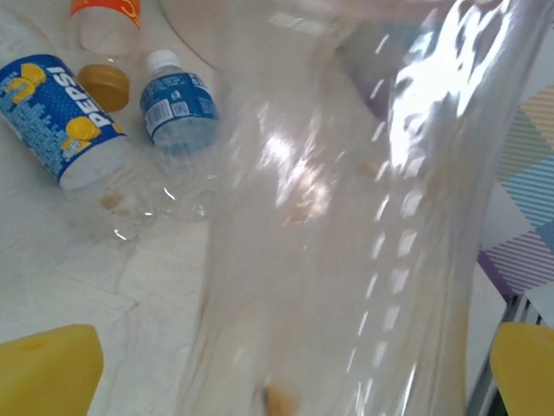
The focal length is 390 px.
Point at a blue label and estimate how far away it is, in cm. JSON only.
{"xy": [36, 92], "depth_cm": 25.5}
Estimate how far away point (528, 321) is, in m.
0.605
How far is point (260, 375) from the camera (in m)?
0.311
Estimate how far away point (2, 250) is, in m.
0.248
